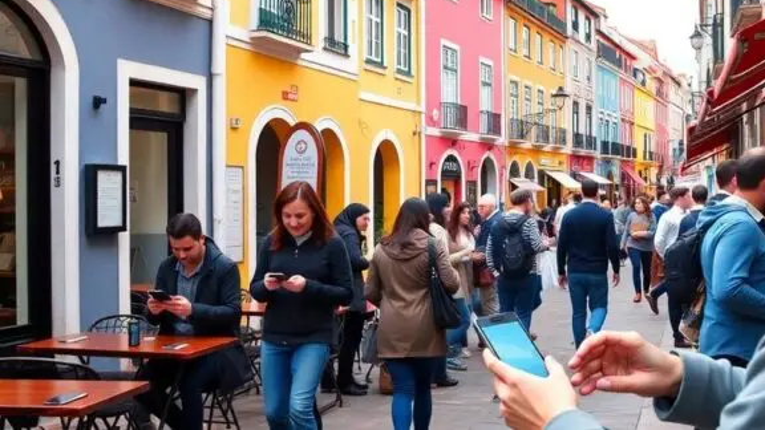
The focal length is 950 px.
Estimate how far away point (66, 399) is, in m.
4.680
